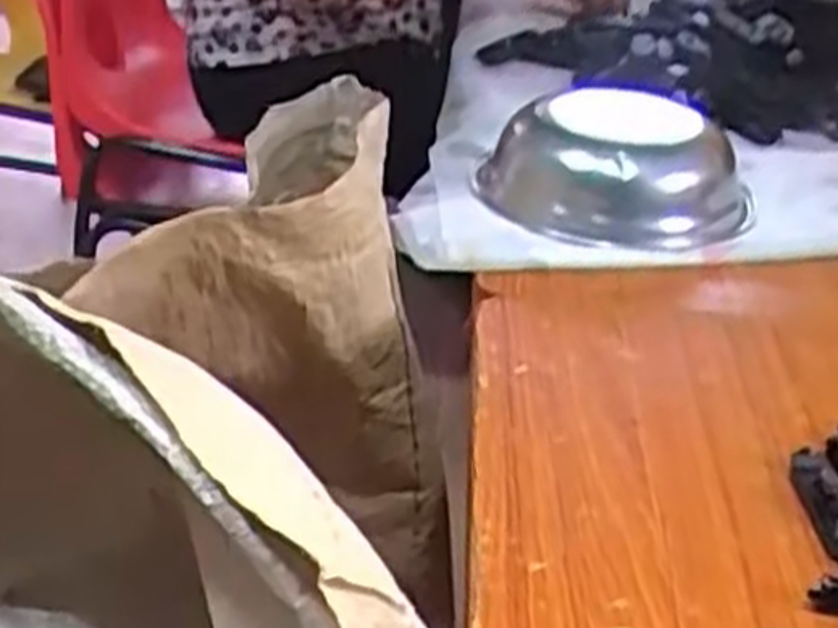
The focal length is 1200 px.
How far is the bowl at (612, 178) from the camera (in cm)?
86.1
